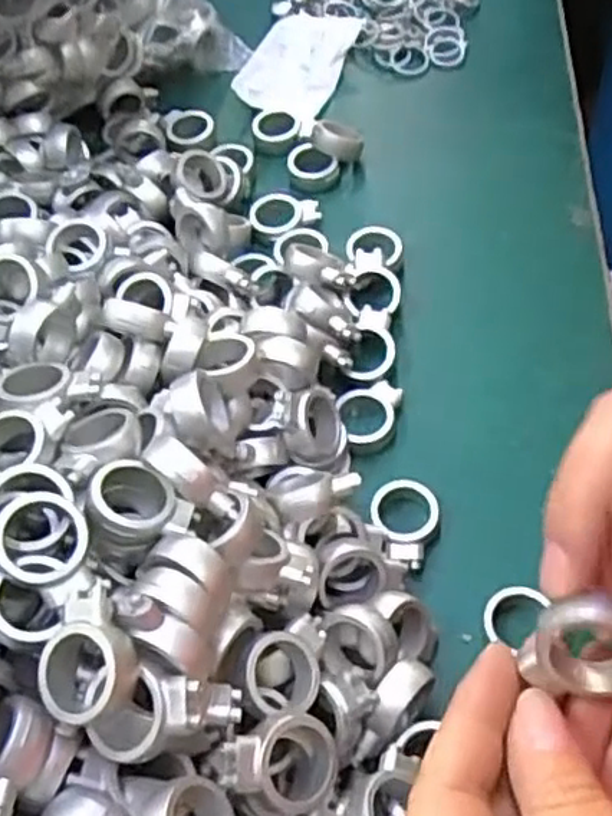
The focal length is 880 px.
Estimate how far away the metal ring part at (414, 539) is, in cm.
32.9
